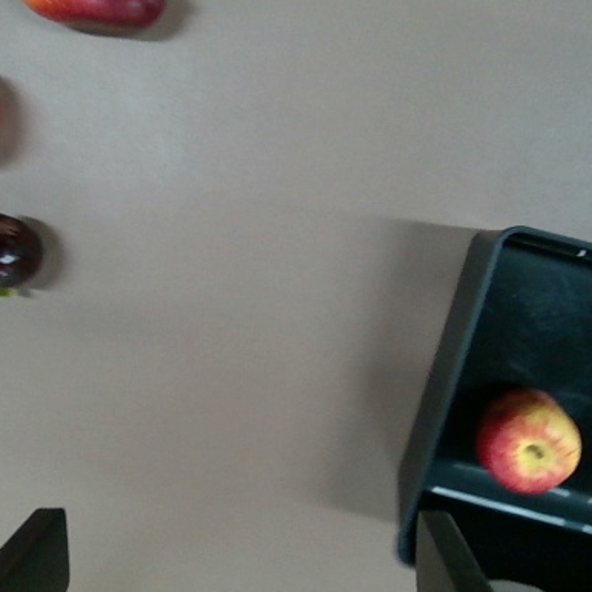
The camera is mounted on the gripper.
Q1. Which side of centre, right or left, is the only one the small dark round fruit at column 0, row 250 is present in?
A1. left

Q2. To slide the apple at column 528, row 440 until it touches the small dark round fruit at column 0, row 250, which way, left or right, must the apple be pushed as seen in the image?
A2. left

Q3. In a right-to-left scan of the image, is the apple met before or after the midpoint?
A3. before

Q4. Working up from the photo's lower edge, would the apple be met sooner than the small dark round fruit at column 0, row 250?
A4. yes

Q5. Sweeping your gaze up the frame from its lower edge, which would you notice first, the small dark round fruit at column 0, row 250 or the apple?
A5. the apple

